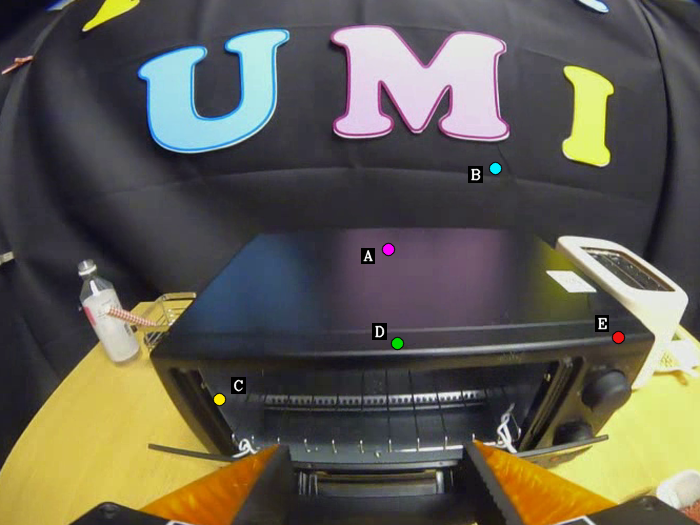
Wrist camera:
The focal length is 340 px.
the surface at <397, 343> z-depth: 170 millimeters
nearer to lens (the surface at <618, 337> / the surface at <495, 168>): the surface at <618, 337>
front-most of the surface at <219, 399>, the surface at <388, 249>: the surface at <219, 399>
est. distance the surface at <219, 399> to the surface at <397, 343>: 141 millimeters
